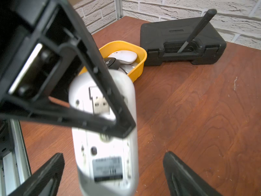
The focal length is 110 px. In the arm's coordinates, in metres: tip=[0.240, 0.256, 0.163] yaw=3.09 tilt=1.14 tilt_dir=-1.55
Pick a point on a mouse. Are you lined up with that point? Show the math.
Mouse: pixel (107, 152)
Where the gripper would land if it went straight down: (115, 159)
Error right in the picture ≈ -0.004 m
Error up in the picture ≈ 0.001 m
Picture right, in the arm's axes = (cos(yaw), sin(yaw)) = (cos(3.09), sin(3.09)) = (-0.999, 0.052)
Picture up, in the arm's axes = (-sin(yaw), cos(yaw)) = (-0.052, -0.999)
Move = error right × picture right + error up × picture up = -0.004 × (-0.999, 0.052) + 0.001 × (-0.052, -0.999) = (0.004, -0.001) m
Goal = tip + move = (0.240, 0.256) + (0.004, -0.001) = (0.244, 0.255) m
Length of the move = √(0.004² + (-0.001)²) = 0.004 m
Lined up (within 0.02 m)? 0.004 < 0.02, so yes
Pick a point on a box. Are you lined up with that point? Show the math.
Box: pixel (139, 67)
Where the gripper would land if it went straight down: (115, 159)
Error right in the picture ≈ 0.054 m
Error up in the picture ≈ 0.239 m
Picture right, in the arm's axes = (cos(yaw), sin(yaw)) = (cos(3.09), sin(3.09)) = (-0.999, 0.052)
Picture up, in the arm's axes = (-sin(yaw), cos(yaw)) = (-0.052, -0.999)
Move = error right × picture right + error up × picture up = 0.054 × (-0.999, 0.052) + 0.239 × (-0.052, -0.999) = (-0.066, -0.236) m
Goal = tip + move = (0.240, 0.256) + (-0.066, -0.236) = (0.174, 0.020) m
Length of the move = √((-0.066)² + (-0.236)²) = 0.245 m
Lined up (within 0.02 m)? 0.245 ≥ 0.02, so no
